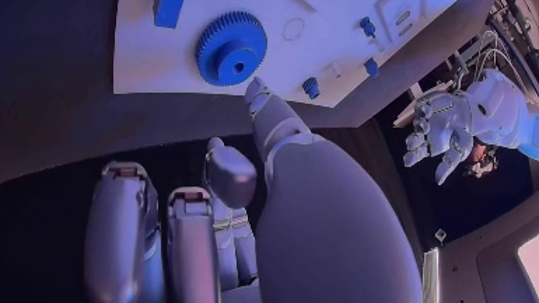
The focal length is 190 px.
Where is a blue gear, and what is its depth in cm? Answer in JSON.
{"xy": [231, 48], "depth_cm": 12.4}
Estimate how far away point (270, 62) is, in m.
0.185
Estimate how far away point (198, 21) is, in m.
0.109
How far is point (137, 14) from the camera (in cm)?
8.3
